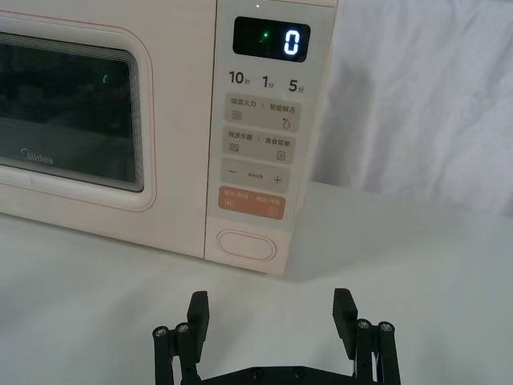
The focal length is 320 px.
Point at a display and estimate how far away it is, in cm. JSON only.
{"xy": [271, 39], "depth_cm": 21.8}
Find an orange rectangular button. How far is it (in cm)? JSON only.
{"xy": [236, 200], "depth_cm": 28.0}
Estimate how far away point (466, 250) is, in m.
0.411
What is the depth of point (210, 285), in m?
0.308
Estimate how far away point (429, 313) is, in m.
0.309
